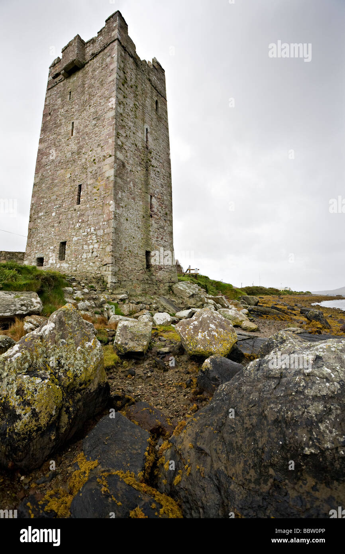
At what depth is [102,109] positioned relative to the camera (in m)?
12.8

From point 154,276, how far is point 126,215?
4.11 meters

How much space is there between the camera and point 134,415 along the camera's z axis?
10.8 feet

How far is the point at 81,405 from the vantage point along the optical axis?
9.68 ft

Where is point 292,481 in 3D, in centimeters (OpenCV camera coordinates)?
(96, 163, 176)

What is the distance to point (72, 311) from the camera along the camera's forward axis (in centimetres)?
371

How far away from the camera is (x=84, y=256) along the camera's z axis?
12000 mm

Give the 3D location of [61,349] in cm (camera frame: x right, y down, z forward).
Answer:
(-158, 103, 316)

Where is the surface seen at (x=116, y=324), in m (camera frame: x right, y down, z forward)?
(-1.88, 1.59, 7.39)

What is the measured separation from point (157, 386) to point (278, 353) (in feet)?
8.22

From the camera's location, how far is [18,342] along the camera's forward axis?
3.03 metres

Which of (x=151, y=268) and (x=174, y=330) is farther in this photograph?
(x=151, y=268)

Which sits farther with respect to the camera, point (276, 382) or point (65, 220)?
point (65, 220)

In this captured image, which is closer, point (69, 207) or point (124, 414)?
point (124, 414)

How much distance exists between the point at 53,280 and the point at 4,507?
8.22 m

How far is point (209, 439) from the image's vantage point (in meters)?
2.32

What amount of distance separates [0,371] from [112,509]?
1959mm

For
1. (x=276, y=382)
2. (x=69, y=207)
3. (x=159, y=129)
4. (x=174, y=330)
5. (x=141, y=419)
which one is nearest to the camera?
(x=276, y=382)

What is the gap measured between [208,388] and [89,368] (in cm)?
202

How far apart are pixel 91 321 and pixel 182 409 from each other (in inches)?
198

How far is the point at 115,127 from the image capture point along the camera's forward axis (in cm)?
1213

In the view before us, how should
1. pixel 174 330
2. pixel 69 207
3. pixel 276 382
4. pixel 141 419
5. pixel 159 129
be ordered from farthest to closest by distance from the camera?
pixel 159 129 > pixel 69 207 > pixel 174 330 > pixel 141 419 > pixel 276 382

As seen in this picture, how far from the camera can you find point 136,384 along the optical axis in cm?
434
